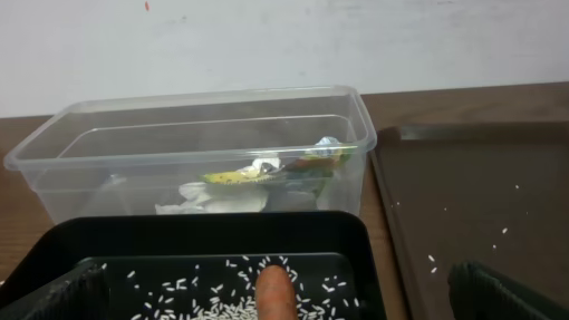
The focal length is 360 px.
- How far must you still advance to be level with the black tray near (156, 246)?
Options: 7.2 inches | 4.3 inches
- 7.2 inches
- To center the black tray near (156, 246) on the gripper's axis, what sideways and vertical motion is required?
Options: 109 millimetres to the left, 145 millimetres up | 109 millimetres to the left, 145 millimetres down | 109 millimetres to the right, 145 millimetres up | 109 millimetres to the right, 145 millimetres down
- 109 millimetres to the left, 145 millimetres down
